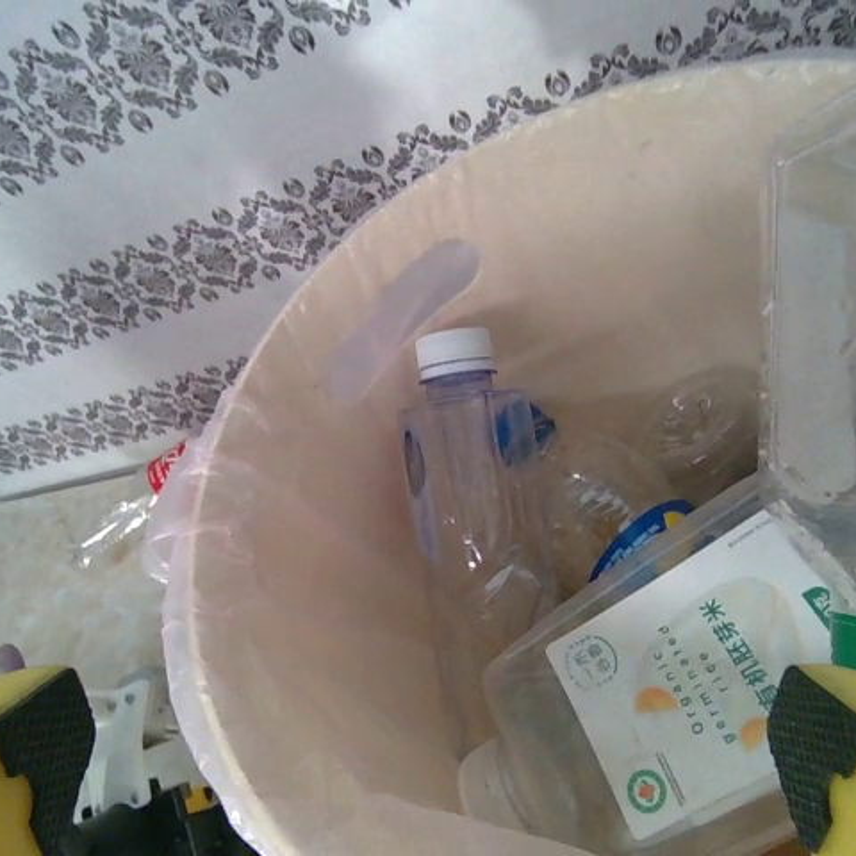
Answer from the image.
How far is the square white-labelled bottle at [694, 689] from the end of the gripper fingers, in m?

I'd put it at 0.133 m.

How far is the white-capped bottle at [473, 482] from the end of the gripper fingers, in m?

I'd put it at 0.195 m.

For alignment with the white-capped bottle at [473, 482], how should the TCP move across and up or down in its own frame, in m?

The sideways and vertical offset from the gripper's axis to the white-capped bottle at [473, 482] is 0.019 m to the right and 0.070 m down.

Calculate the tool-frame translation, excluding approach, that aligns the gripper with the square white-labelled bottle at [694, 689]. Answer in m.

You'd move 0.075 m to the right and 0.078 m down.

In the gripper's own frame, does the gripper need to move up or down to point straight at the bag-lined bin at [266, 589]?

In the gripper's own frame, the vertical direction toward the bag-lined bin at [266, 589] is down.

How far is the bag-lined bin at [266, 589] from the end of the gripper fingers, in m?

I'd put it at 0.135 m.

